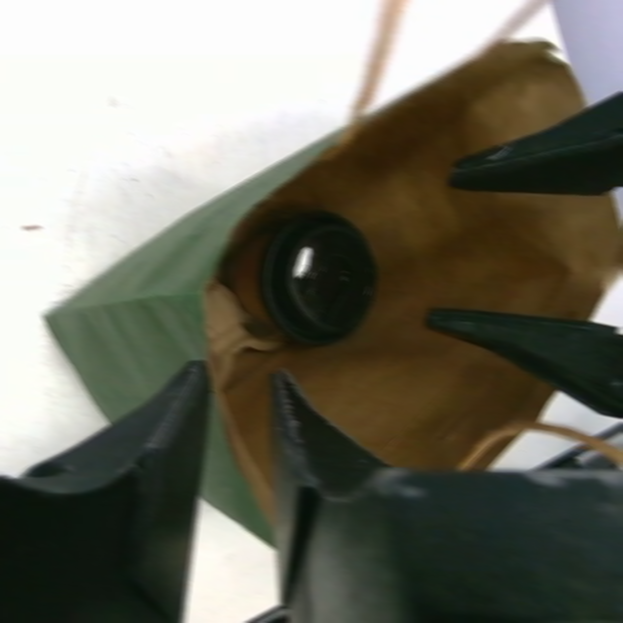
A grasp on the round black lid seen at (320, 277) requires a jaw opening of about 77 mm.
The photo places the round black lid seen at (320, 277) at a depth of 325 mm.
